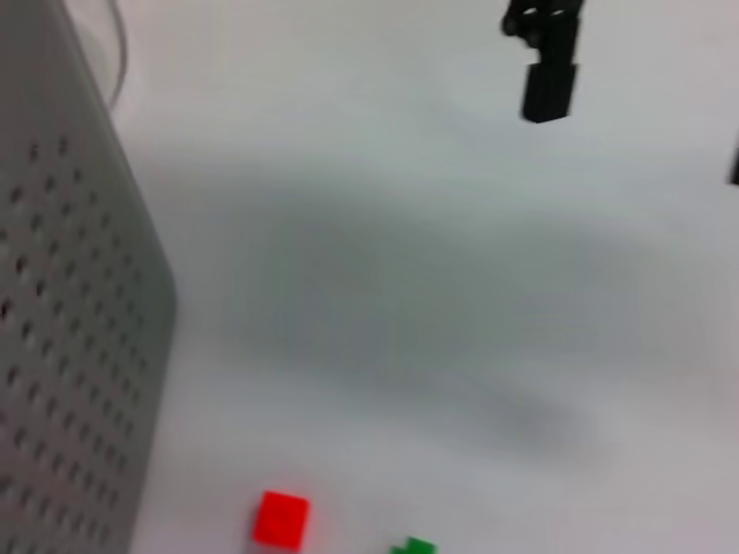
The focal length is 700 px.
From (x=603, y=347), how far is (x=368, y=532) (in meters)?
0.113

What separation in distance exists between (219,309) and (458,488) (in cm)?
11.4

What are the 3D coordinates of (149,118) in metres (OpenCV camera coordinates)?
(-0.098, -0.076, 0.328)

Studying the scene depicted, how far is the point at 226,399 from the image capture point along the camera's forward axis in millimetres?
262

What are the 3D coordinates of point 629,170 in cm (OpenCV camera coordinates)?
(11.9, -4.9, 31.3)

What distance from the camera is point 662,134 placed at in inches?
12.71

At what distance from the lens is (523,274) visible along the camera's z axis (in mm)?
288

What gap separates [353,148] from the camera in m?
0.320

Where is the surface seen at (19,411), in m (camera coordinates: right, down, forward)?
(-0.072, 0.027, 0.150)

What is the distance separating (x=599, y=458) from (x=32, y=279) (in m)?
0.194

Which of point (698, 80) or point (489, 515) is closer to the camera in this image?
point (489, 515)

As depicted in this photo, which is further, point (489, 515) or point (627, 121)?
point (627, 121)

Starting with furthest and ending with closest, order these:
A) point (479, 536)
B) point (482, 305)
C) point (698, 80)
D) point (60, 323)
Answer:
1. point (698, 80)
2. point (482, 305)
3. point (479, 536)
4. point (60, 323)

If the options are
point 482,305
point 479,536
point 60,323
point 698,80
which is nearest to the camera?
point 60,323

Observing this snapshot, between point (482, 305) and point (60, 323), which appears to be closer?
point (60, 323)

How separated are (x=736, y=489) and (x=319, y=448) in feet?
0.476

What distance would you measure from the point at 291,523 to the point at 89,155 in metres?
0.133

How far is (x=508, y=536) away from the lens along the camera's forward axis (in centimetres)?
23.8

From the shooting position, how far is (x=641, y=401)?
261mm

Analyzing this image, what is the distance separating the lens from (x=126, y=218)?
0.205 m

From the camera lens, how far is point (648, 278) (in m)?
0.286

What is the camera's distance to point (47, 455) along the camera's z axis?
0.541 ft

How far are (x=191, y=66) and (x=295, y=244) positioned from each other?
0.378ft
